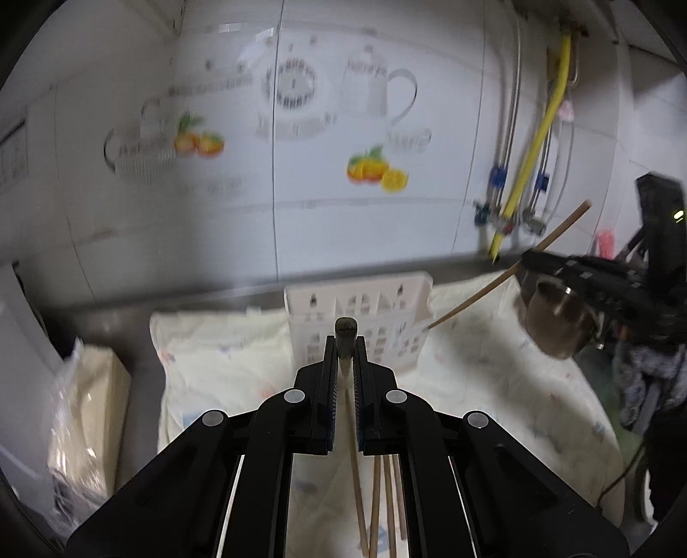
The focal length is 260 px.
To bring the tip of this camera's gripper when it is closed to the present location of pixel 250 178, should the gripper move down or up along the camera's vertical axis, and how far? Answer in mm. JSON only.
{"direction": "up", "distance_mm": 159}

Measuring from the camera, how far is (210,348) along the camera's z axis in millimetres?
351

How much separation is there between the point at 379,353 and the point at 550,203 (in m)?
0.59

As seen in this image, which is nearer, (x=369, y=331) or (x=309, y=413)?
(x=309, y=413)

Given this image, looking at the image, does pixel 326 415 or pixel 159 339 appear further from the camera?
pixel 159 339

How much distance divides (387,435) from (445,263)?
440mm

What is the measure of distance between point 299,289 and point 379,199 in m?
0.18

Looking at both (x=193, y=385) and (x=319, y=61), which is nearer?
(x=319, y=61)

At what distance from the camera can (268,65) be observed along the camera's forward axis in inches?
8.94

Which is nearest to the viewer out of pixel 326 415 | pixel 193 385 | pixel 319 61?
pixel 326 415

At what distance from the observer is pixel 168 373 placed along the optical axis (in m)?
0.32

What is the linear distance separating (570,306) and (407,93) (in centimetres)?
54.8

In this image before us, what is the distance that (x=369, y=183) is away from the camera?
14.16 inches

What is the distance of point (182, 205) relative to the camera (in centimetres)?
28.3

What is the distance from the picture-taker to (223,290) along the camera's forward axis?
1.147 ft

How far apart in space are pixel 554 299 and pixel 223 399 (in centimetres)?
68.5

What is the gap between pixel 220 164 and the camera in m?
0.28

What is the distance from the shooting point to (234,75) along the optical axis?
0.22m

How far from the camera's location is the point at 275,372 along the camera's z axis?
36.5cm

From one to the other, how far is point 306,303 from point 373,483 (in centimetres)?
24.0

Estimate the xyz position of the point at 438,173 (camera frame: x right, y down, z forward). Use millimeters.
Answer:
(148, -168, 387)

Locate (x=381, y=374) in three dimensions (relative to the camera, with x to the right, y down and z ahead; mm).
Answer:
(14, 38, 97)

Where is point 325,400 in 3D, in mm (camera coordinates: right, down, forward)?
(-7, 40, 80)

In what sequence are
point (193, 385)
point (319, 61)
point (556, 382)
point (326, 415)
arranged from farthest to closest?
point (556, 382)
point (193, 385)
point (319, 61)
point (326, 415)

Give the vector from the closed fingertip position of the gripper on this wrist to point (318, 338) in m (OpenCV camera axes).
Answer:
(-0.030, 0.033, 0.157)

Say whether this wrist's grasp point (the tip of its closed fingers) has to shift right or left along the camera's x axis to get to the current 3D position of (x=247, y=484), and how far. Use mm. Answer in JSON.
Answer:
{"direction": "left", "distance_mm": 21}

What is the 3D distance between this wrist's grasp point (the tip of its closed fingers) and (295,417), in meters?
0.06
